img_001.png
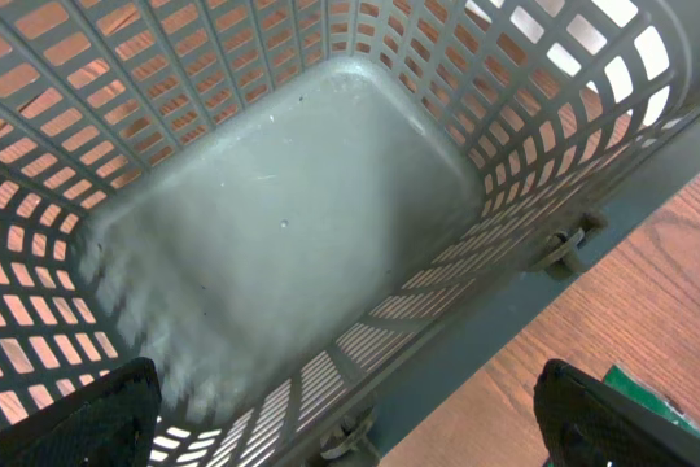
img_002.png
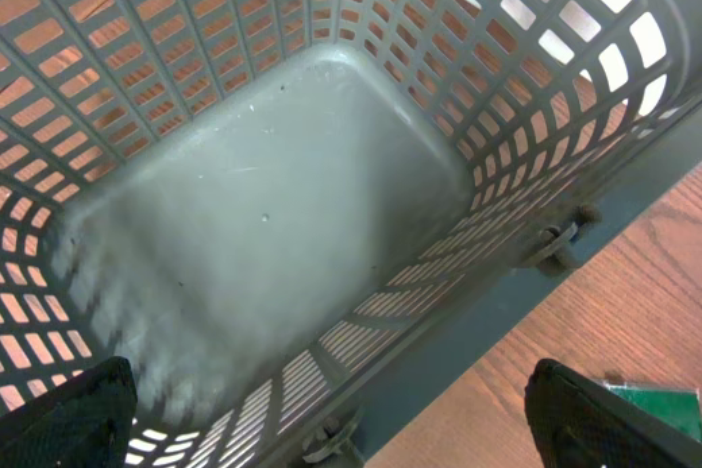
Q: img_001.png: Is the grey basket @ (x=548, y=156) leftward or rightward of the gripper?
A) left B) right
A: B
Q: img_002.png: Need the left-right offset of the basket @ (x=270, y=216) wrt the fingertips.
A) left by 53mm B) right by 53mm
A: A
